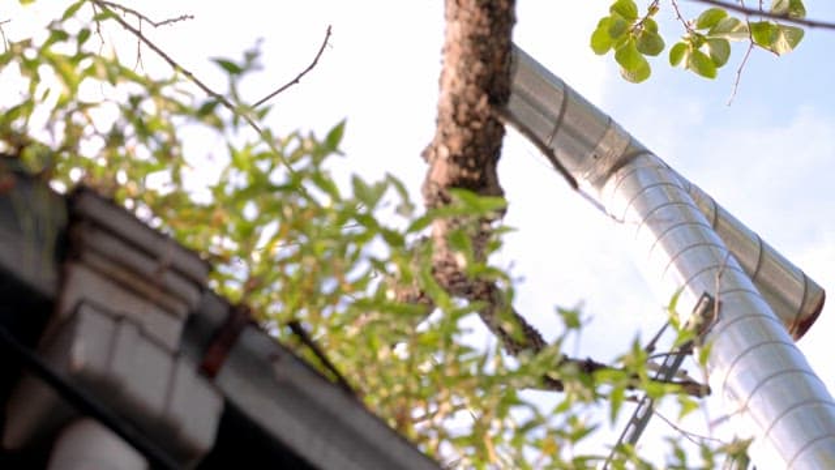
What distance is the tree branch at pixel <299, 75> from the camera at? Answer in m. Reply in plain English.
The distance between the lens and the tree branch at pixel <299, 75> is 3.94 m.
